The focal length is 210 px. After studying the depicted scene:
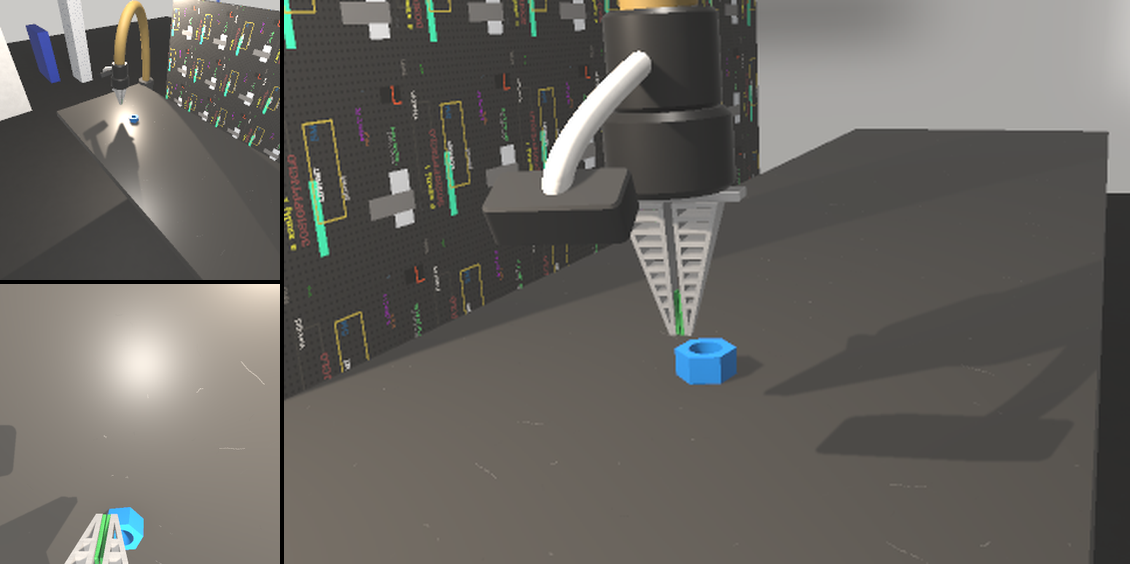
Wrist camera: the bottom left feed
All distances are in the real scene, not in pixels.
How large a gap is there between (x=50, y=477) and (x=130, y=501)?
83mm

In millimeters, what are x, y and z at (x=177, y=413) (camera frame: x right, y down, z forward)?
(30, -8, 166)

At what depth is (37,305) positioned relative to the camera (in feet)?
0.440

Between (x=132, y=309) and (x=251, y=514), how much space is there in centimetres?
22.1

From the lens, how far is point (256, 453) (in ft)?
0.592

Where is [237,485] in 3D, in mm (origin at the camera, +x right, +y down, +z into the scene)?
(93, 59, 198)

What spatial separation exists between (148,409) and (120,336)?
0.057m

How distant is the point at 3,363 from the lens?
152 mm

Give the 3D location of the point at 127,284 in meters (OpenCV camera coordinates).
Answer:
(-0.008, -0.086, 0.127)

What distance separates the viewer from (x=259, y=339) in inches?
5.49

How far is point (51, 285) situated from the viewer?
12.9 cm

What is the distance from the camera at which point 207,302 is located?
13.1 centimetres

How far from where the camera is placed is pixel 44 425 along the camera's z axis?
0.571 feet

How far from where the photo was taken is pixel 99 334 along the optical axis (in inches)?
5.55

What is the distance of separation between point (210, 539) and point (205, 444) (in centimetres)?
12.9

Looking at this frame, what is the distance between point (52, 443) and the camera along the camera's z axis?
18.2cm

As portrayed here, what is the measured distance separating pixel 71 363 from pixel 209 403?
0.108 meters
